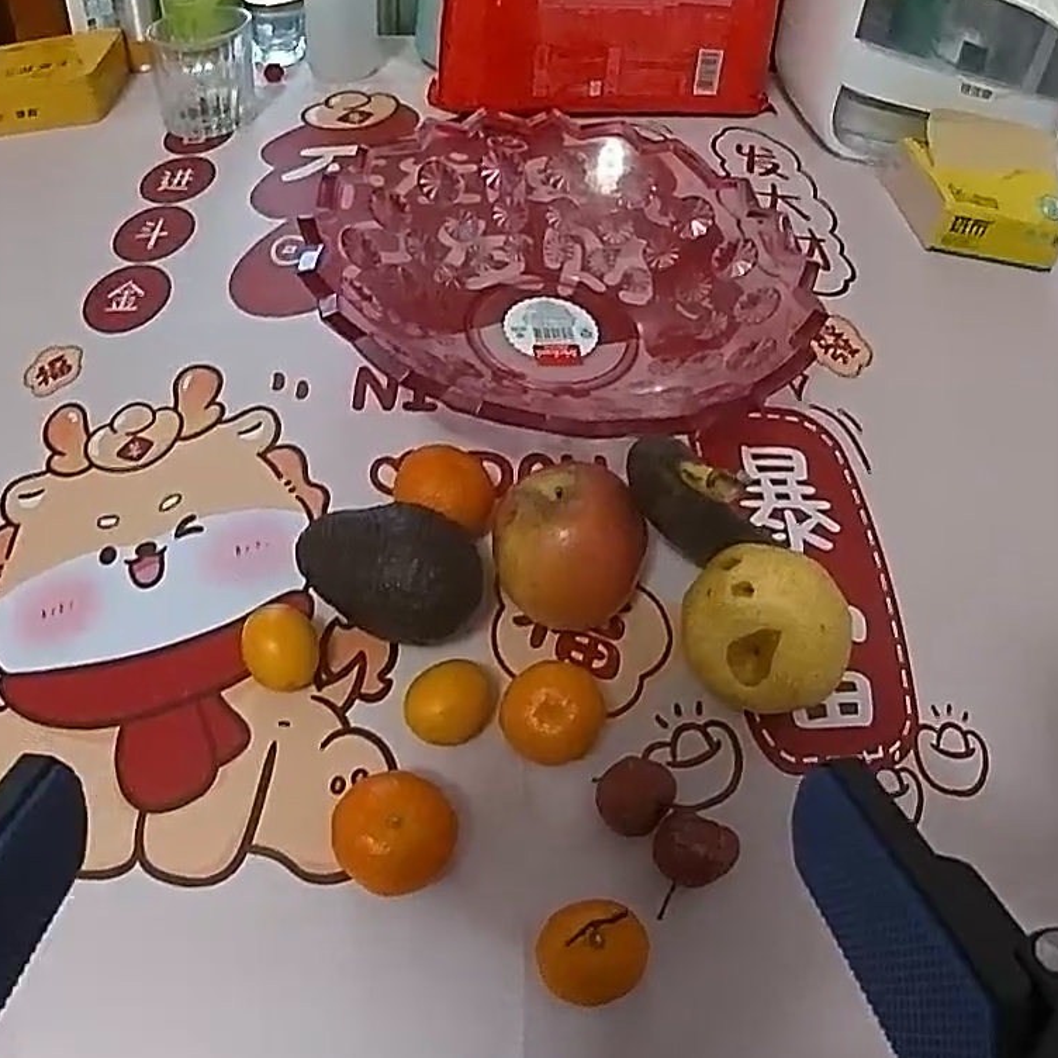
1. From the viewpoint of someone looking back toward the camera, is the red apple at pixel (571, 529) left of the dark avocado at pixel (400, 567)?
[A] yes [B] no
A
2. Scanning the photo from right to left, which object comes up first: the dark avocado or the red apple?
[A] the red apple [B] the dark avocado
A
